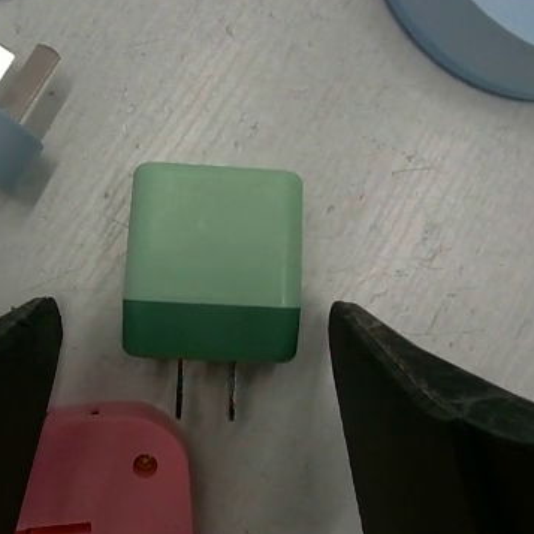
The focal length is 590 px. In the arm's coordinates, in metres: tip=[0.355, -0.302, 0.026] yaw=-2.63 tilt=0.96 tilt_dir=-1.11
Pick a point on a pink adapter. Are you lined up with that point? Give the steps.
Pink adapter: at (106, 531)
Where the gripper would land if lowered vertically: (192, 315)
Offset right in the picture ≈ -0.021 m
Offset up in the picture ≈ -0.051 m
Picture right, in the arm's axes = (cos(yaw), sin(yaw)) = (cos(-2.63), sin(-2.63)) = (-0.872, -0.490)
Picture up, in the arm's axes = (-sin(yaw), cos(yaw)) = (0.490, -0.872)
Move = offset right * picture right + offset up * picture up = -0.021 * (-0.872, -0.490) + (-0.051) * (0.490, -0.872) = (-0.007, 0.055) m
Goal = tip + move = (0.355, -0.302) + (-0.007, 0.055) = (0.348, -0.247) m
Length of the move = sqrt((-0.007)^2 + 0.055^2) = 0.055 m
Lined up (within 0.02 m)? 0.055 >= 0.02, so no
